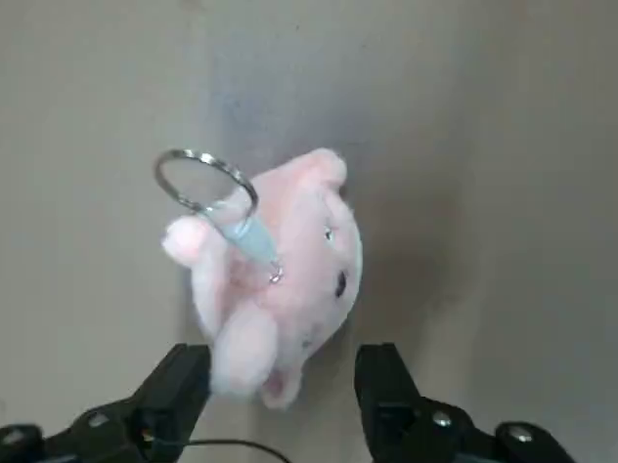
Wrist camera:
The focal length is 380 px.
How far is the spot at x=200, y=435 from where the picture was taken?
8.5 inches
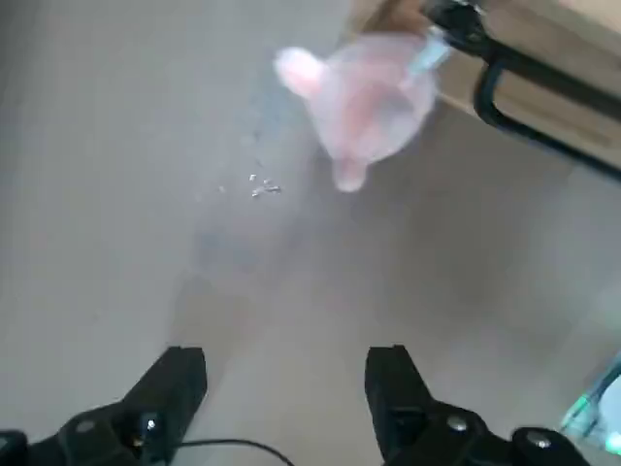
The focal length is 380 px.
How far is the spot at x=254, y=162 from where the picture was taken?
18.1 inches
